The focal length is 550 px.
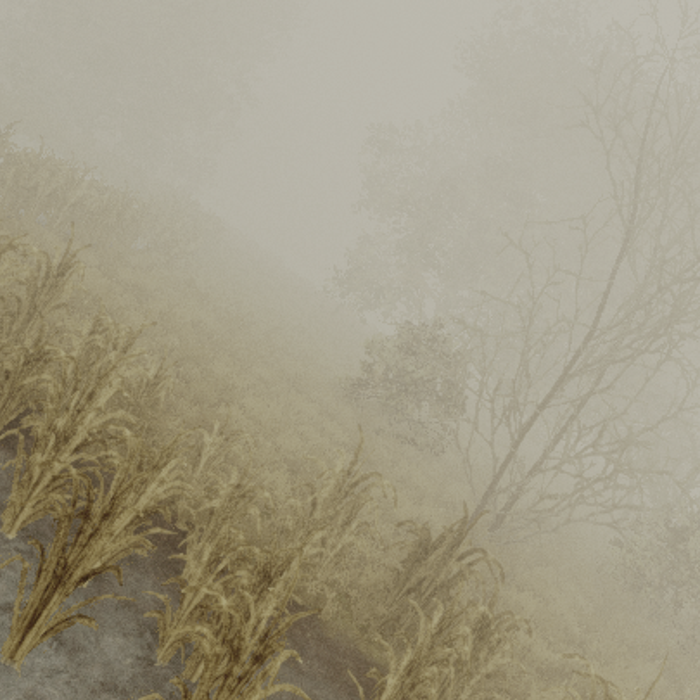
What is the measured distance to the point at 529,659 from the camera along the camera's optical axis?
776 centimetres

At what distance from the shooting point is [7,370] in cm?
565

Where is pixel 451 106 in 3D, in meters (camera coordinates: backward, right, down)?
(-27.44, 5.27, -12.65)

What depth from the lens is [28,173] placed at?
41.6ft

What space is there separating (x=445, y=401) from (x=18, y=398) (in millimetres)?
9729

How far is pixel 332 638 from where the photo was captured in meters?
6.32

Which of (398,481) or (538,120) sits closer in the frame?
(398,481)

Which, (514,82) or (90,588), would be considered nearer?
(90,588)

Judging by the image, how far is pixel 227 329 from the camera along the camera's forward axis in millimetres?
13865

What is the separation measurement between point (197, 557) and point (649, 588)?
1072cm

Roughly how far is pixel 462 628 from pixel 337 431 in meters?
5.79

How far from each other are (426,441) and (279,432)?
17.0 feet

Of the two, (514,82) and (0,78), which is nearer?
(514,82)

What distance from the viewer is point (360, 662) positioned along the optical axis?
246 inches

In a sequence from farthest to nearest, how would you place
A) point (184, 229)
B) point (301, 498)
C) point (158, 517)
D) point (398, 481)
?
point (184, 229) > point (398, 481) > point (301, 498) > point (158, 517)

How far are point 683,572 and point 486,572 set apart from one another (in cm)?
595

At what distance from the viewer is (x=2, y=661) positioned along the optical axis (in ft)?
13.2

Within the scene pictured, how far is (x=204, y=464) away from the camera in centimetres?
671

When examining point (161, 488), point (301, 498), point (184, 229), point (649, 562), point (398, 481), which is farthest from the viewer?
point (184, 229)

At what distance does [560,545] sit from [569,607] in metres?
3.56

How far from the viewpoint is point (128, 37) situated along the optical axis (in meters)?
32.1
